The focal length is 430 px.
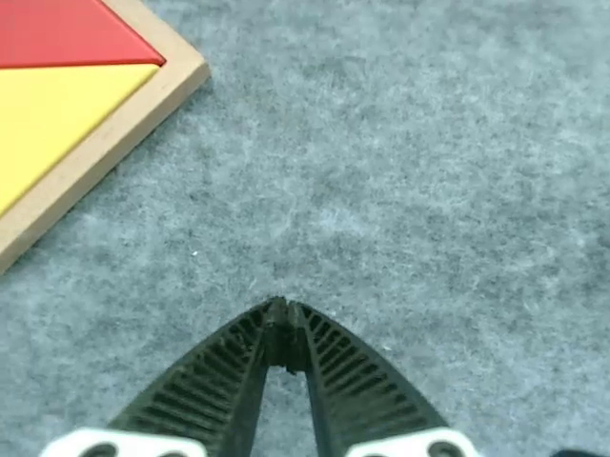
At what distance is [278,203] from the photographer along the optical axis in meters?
0.142

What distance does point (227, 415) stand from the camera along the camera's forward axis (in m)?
0.084

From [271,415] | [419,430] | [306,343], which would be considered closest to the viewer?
[419,430]

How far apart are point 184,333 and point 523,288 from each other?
0.107 meters

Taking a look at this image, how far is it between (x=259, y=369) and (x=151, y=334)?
5.0cm

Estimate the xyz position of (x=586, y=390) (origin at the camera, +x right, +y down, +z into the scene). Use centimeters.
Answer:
(8.2, 4.9, 13.0)

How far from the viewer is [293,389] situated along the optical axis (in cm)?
13.3

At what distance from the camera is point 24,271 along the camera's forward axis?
0.141 meters

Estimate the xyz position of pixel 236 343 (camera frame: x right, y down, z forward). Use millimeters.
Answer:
(-19, 28, 105)

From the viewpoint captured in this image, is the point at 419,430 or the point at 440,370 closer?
the point at 419,430

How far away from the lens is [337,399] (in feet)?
0.290

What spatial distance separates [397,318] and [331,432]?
0.059 metres

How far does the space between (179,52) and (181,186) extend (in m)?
0.045

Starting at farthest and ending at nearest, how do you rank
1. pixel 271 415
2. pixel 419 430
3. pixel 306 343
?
1. pixel 271 415
2. pixel 306 343
3. pixel 419 430

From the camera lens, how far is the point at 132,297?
0.453ft

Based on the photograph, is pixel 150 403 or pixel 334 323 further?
pixel 334 323

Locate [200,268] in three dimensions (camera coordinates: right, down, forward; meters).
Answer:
(-0.037, 0.013, 0.139)

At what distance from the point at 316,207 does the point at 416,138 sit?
1.59 inches

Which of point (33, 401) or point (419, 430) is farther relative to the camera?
point (33, 401)

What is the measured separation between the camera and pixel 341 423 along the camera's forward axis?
82 mm

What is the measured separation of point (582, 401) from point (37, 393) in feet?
0.548

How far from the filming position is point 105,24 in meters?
0.147

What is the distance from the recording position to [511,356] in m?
0.132
